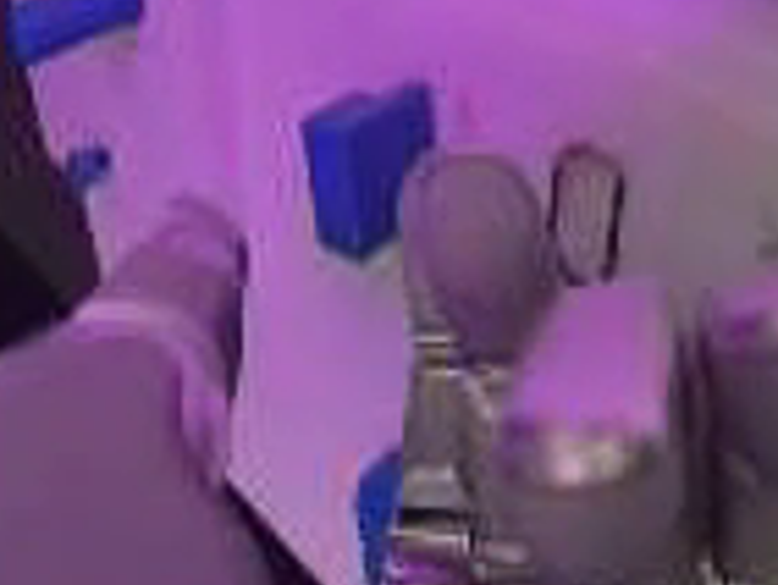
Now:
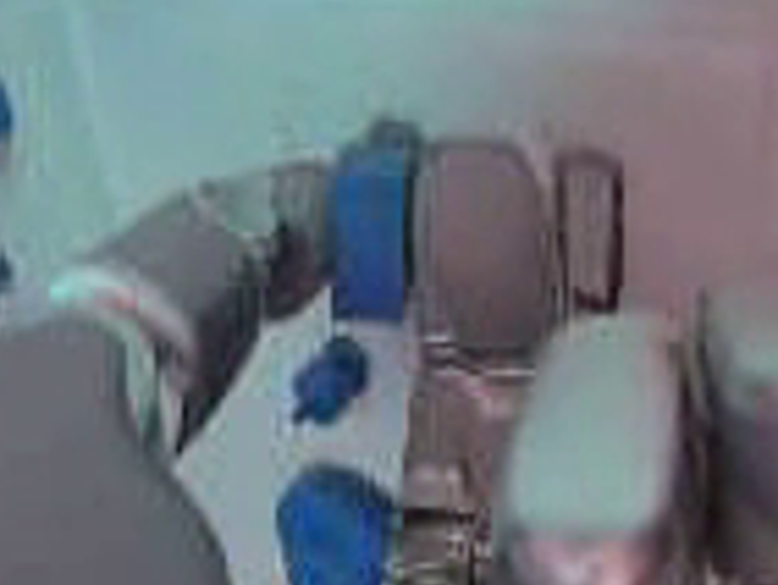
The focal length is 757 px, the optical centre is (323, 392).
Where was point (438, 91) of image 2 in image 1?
[646, 136]
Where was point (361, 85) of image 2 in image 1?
[556, 100]
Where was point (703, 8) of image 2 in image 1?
out of view
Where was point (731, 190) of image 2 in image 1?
out of view
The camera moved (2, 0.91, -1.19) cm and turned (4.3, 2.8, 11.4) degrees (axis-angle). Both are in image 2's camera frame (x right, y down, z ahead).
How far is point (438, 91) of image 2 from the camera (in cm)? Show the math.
Same point in image 1: (646, 136)
Lens distortion: too large to triangulate
Depth: about 13.2 cm
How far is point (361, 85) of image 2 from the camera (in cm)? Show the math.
Same point in image 1: (556, 100)
Lens distortion: too large to triangulate
Depth: about 14.3 cm
